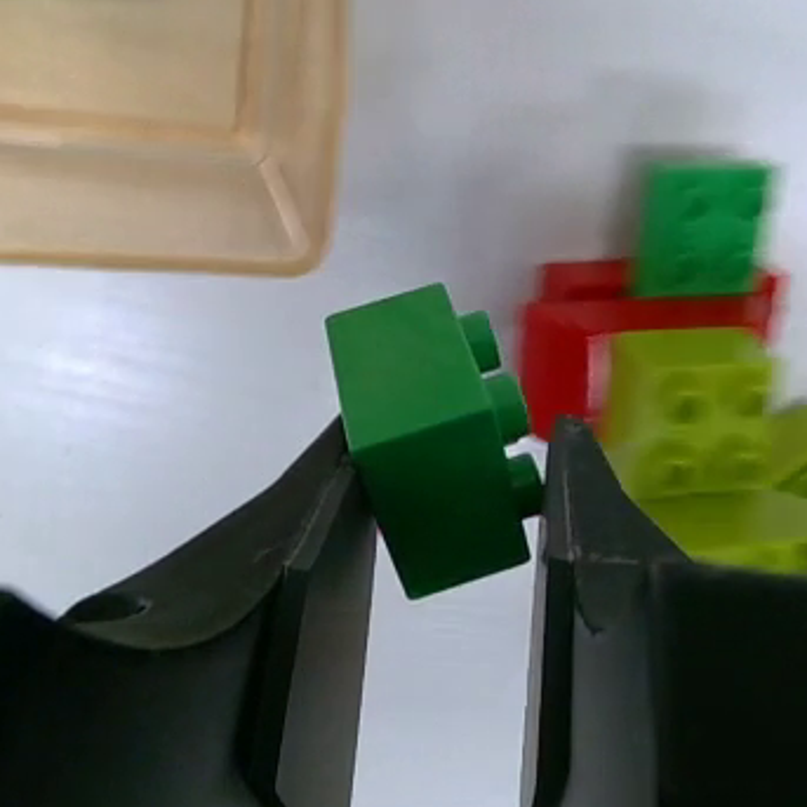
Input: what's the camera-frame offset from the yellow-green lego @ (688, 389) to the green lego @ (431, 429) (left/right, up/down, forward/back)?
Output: Left 51 millimetres, down 2 millimetres, back 67 millimetres.
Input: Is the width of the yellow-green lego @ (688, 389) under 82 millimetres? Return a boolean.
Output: True
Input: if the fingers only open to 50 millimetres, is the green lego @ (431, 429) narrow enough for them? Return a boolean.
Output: True
